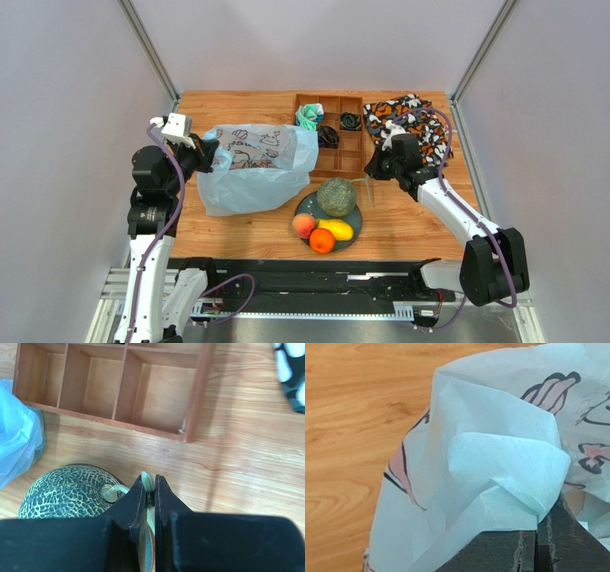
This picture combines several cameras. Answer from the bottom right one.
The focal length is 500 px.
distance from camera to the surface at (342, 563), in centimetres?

about 47 centimetres

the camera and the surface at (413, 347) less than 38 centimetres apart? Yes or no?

no

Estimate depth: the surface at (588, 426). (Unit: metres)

about 0.18 metres

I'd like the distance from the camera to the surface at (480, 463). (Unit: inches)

about 5 inches

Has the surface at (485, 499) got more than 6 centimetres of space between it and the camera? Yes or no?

yes

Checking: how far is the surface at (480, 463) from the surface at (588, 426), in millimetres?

about 83 millimetres

